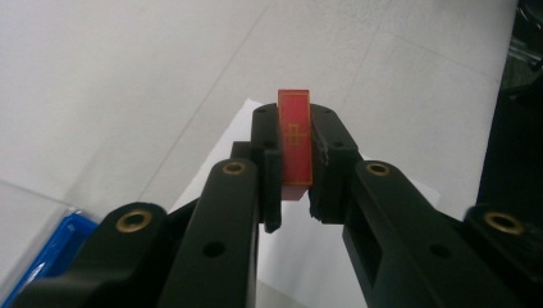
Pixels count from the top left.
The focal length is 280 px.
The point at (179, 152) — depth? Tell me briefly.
Looks like 7.3 inches.

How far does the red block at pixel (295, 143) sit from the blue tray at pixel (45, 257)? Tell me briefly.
Roughly 5.7 inches.

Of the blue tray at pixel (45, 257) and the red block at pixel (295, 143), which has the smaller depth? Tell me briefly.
Pretty sure it's the red block.

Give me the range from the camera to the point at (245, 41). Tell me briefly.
Depth: 8.7 inches.

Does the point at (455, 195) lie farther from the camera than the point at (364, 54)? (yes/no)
No

